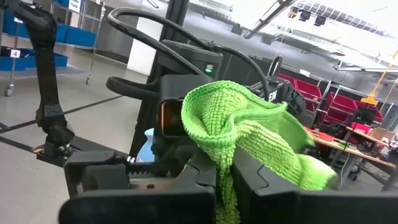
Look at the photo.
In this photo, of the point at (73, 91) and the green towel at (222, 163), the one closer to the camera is the green towel at (222, 163).
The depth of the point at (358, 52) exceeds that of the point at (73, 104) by 122 cm.
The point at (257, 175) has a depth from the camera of 7 cm.
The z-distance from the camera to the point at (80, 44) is 340 cm.
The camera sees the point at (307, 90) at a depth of 374 cm.
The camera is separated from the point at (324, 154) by 374 cm.
